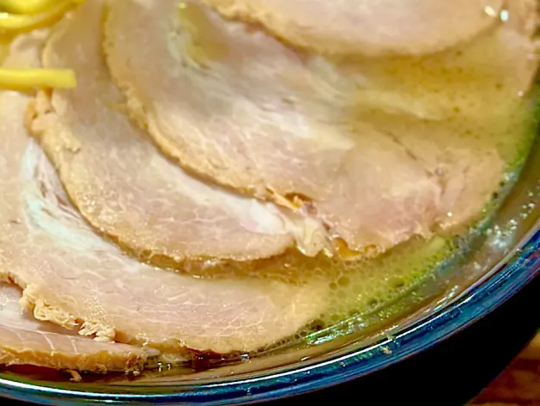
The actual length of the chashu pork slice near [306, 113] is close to 9.0 cm.
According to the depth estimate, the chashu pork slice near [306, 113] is 31.8 cm from the camera.
